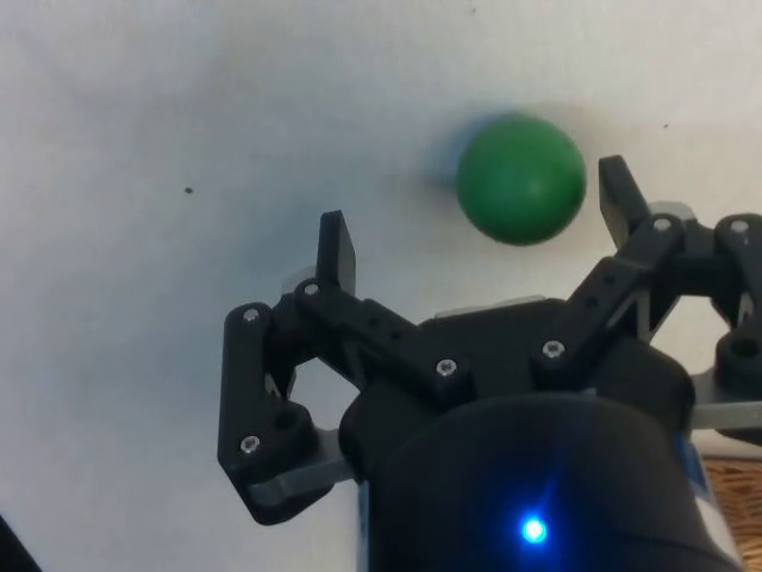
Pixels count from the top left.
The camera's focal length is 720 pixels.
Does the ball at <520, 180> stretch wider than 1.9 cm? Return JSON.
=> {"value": true}
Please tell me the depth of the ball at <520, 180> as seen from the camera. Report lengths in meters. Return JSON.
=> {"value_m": 0.226}
